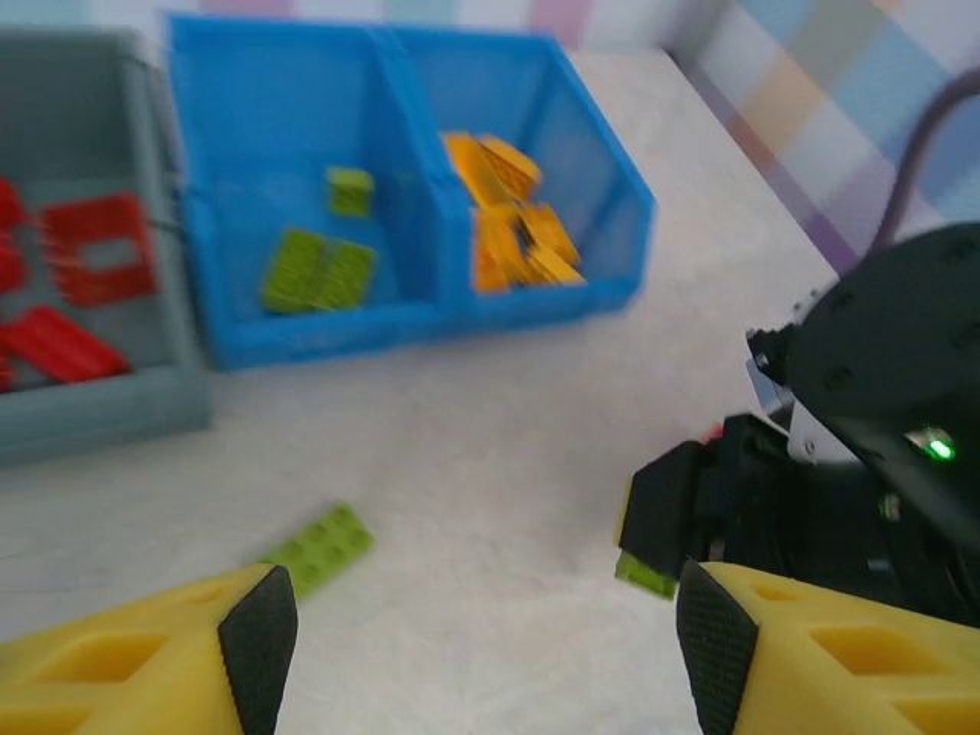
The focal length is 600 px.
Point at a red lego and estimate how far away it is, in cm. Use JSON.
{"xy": [72, 225], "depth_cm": 40.7}
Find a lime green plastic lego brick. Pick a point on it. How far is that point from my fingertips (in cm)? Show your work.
Where the fingertips would meet: pixel (486, 597), depth ≈ 9.3 cm
Lime green plastic lego brick: pixel (334, 539), depth ≈ 34.4 cm
Ahead = object depth − fingertip depth = 34.4 − 9.3 = 25.1 cm
Right of the fingertips ≈ -8.5 cm
Down from the fingertips ≈ 6.2 cm
Straight-line distance = √(ahead² + right² + down²) = √(25.1² + (-8.5)² + 6.2²) = 27.2 cm
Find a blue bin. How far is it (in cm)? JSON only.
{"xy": [280, 100], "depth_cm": 47.1}
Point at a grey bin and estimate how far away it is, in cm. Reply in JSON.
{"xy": [80, 126], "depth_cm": 41.1}
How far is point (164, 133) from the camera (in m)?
0.356
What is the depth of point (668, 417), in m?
0.473
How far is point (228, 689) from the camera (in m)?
0.071
